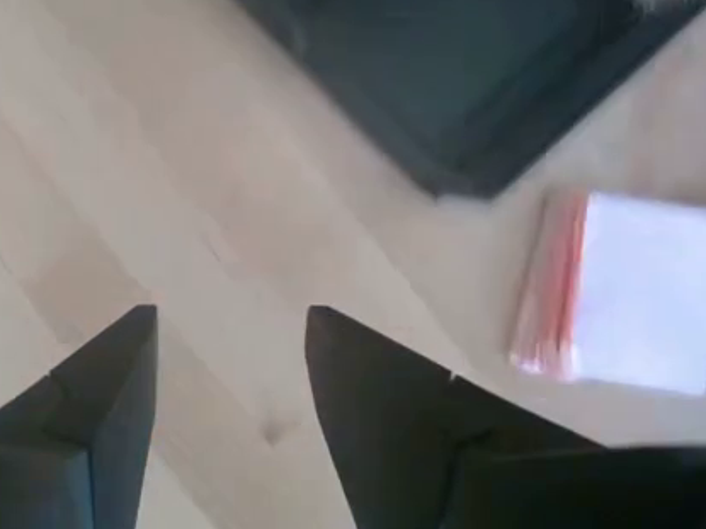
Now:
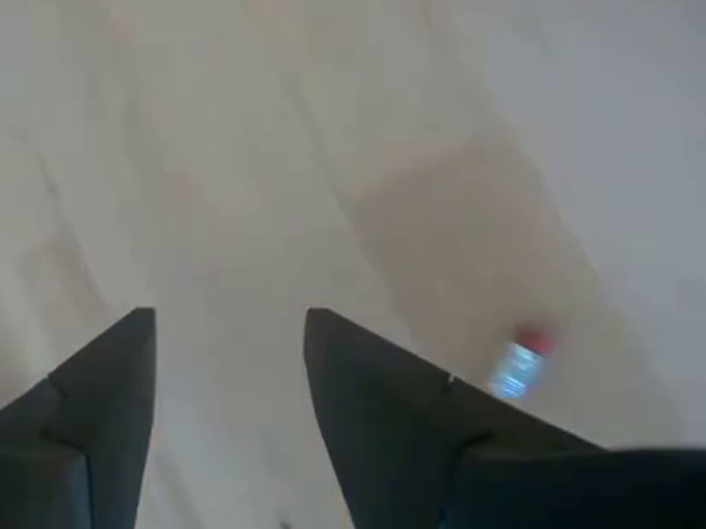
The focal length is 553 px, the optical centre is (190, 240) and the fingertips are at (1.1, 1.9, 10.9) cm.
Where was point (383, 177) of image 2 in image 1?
[42, 269]
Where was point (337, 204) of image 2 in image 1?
[19, 288]
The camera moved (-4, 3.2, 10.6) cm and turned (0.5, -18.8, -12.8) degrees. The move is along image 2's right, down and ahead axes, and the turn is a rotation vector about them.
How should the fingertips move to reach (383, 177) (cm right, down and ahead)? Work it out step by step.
In image 1: (42, 269)
Lens distortion: small
With the camera's turn undone = (42, 269) rotated by (-0.5, 18.8, 12.8) degrees = (222, 260)
Disparity in x = 222 − 383 = -161 px
Pixels from centre = 222 − 190 = 32 px
Depth = (focal length × move right − pixels from centre × move ahead) / disparity = (553 × (-4) − 32 × 10.6) / (-161) = (-2212 − 339.2) / (-161) = -2551.2 / (-161) = 15.8 cm
Right of the camera = (x − centre x) × depth / focal length = (383 − 190) × 15.8 / 553 = 5.5 cm
Down from the camera = (y − centre y) × depth / focal length = (177 − 240) × 15.8 / 553 = -1.8 cm
From the fingertips = (right, down, depth) − fingertips = (5.5, -1.8, 15.8) − (1.1, 1.9, 10.9) = (4.4, -3.7, 4.9) cm
Between the fingers? no
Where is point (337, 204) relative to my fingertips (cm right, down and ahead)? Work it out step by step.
In image 1: (19, 288)
Lens distortion: small
With the camera's turn undone = (19, 288) rotated by (-0.5, 18.8, 12.8) degrees = (198, 273)
Disparity in x = 198 − 337 = -139 px
Pixels from centre = 198 − 190 = 8 px
Depth = (focal length × move right − pixels from centre × move ahead) / disparity = (553 × (-4) − 8 × 10.6) / (-139) = (-2212 − 84.8) / (-139) = -2296.8 / (-139) = 16.5 cm
Right of the camera = (x − centre x) × depth / focal length = (337 − 190) × 16.5 / 553 = 4.4 cm
Down from the camera = (y − centre y) × depth / focal length = (204 − 240) × 16.5 / 553 = -1.1 cm
From the fingertips = (right, down, depth) − fingertips = (4.4, -1.1, 16.5) − (1.1, 1.9, 10.9) = (3.3, -3.0, 5.6) cm
Between the fingers? no
